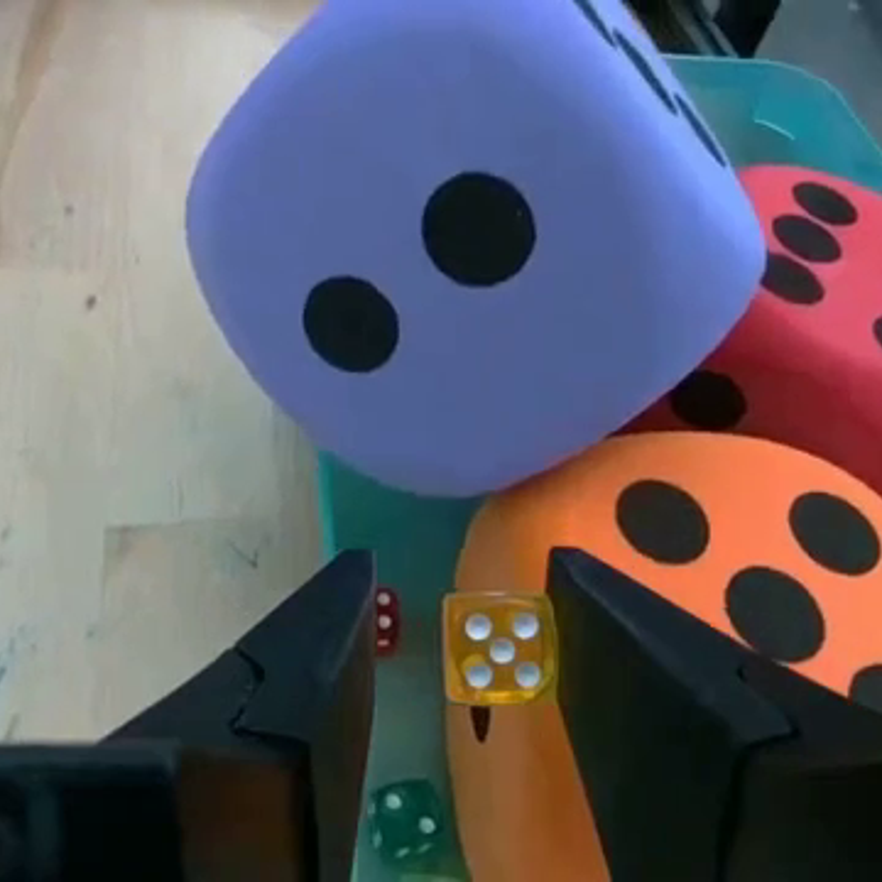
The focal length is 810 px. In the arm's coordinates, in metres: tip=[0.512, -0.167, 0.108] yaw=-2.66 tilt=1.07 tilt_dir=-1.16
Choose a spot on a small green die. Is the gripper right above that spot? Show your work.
Small green die: pixel (403, 821)
Spot straight below the gripper: (458, 584)
Gap right in the picture ~ 0.007 m, after correcting for the viewing angle (in raw pixels, the point is left of the landing spot)
Gap up in the picture ~ -0.006 m
Picture right, in the arm's axes = (cos(yaw), sin(yaw)) = (cos(-2.66), sin(-2.66)) = (-0.886, -0.463)
Picture up, in the arm's axes = (-sin(yaw), cos(yaw)) = (0.463, -0.886)
Move = gap right * picture right + gap up * picture up = 0.007 * (-0.886, -0.463) + (-0.006) * (0.463, -0.886) = (-0.009, 0.002) m
New position = tip + move = (0.512, -0.167) + (-0.009, 0.002) = (0.503, -0.165) m
Distance to move = sqrt((-0.009)**2 + 0.002**2) = 0.009 m
Lined up (within 0.02 m)? 0.009 < 0.02, so yes
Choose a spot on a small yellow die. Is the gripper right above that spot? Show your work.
Small yellow die: pixel (498, 650)
Spot straight below the gripper: (458, 584)
Gap right in the picture ~ 0.005 m
Gap up in the picture ~ -0.010 m
Picture right, in the arm's axes = (cos(yaw), sin(yaw)) = (cos(-2.66), sin(-2.66)) = (-0.886, -0.463)
Picture up, in the arm's axes = (-sin(yaw), cos(yaw)) = (0.463, -0.886)
Move = gap right * picture right + gap up * picture up = 0.005 * (-0.886, -0.463) + (-0.010) * (0.463, -0.886) = (-0.009, 0.007) m
New position = tip + move = (0.512, -0.167) + (-0.009, 0.007) = (0.503, -0.160) m
Distance to move = sqrt((-0.009)**2 + 0.007**2) = 0.011 m
Lined up (within 0.02 m)? 0.011 < 0.02, so yes
